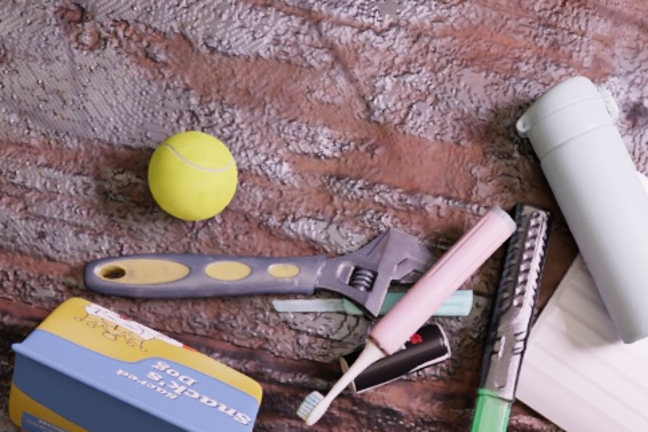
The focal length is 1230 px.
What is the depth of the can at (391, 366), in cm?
94.6
